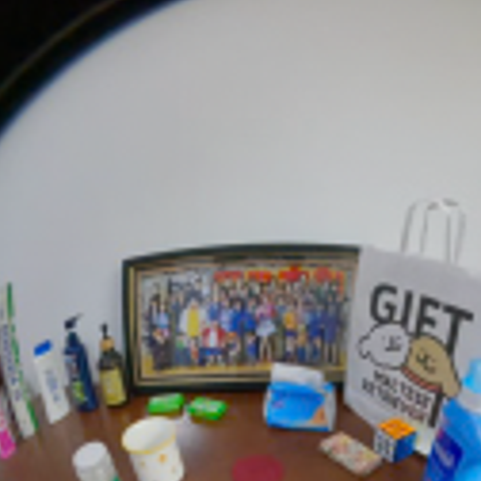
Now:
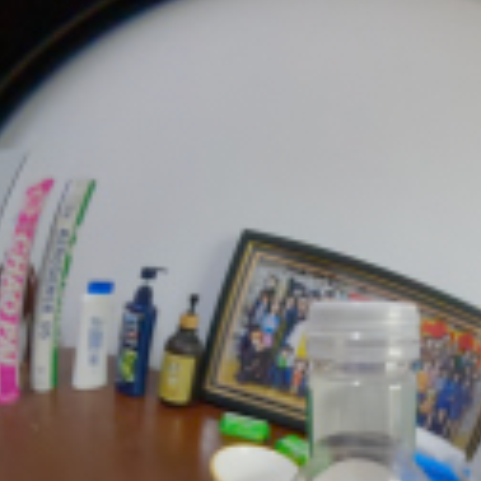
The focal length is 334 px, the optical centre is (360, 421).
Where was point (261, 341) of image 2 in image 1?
[162, 335]
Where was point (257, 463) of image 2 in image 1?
[151, 427]
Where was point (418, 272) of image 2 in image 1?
[267, 232]
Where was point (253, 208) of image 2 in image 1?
[128, 237]
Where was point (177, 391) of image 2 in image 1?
[116, 395]
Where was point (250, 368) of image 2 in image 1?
[159, 358]
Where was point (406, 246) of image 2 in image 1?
[250, 214]
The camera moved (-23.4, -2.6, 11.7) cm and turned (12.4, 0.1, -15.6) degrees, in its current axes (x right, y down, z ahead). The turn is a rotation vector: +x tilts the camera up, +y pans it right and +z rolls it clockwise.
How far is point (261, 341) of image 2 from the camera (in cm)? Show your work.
In image 1: (162, 335)
Lens distortion: too large to triangulate
Estimated depth ≈ 59.4 cm
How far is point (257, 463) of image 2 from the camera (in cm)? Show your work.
In image 1: (151, 427)
Lens distortion: too large to triangulate
Estimated depth ≈ 35.7 cm
